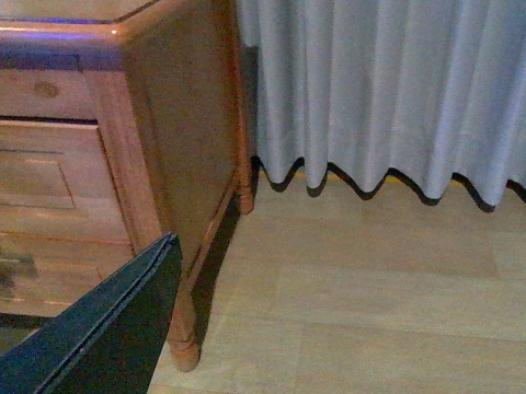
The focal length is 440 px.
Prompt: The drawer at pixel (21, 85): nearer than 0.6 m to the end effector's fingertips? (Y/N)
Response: Y.

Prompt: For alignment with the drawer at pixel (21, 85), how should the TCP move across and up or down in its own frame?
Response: 0.285 m to the left / 0.077 m down.

